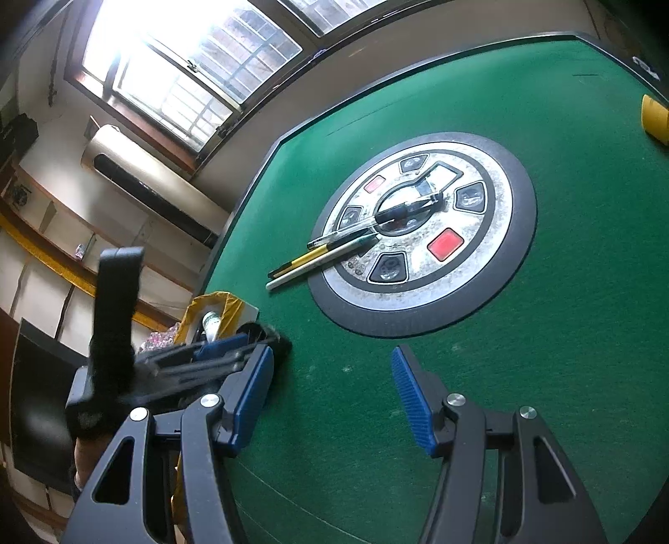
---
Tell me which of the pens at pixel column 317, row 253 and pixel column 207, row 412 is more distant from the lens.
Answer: The pens at pixel column 317, row 253
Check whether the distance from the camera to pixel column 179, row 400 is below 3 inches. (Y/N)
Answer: N
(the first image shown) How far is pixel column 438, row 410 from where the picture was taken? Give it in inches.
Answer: 2.7 inches
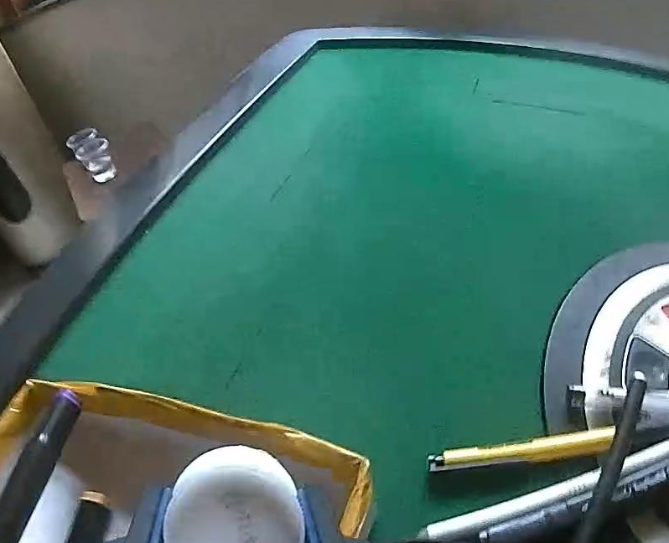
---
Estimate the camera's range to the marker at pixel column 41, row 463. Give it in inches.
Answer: 6.5 inches
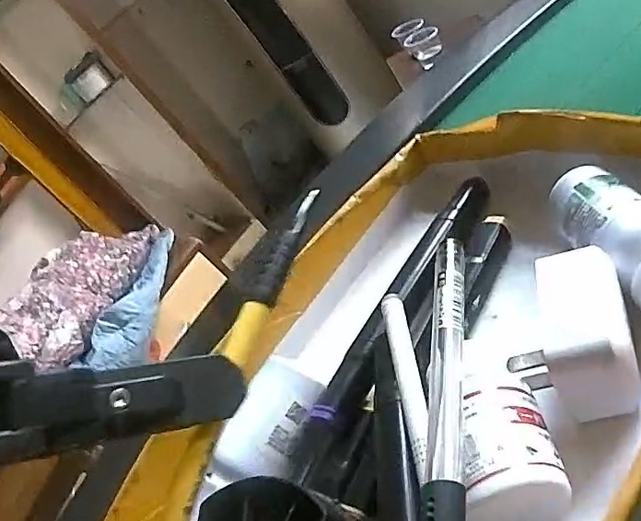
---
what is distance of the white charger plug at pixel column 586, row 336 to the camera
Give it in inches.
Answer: 5.7 inches
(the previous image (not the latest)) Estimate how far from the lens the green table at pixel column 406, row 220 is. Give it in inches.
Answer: 12.6 inches
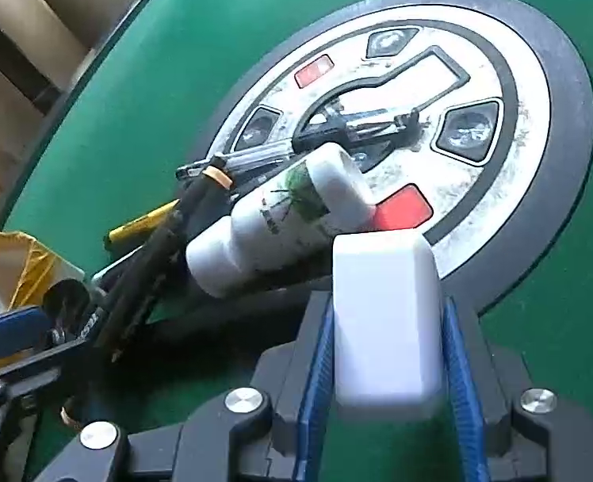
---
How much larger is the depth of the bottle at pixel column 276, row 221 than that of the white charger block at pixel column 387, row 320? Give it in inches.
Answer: 2.7 inches
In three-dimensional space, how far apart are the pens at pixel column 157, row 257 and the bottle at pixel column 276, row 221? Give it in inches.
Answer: 2.7 inches
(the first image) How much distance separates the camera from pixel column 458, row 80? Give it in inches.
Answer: 10.2 inches
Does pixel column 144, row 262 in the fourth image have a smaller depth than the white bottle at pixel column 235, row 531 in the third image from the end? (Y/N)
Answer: N
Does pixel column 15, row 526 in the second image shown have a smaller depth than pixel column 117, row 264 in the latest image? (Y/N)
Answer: Y
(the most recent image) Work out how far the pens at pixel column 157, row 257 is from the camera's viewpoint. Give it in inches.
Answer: 8.5 inches
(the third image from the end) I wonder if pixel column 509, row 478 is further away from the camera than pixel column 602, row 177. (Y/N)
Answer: N
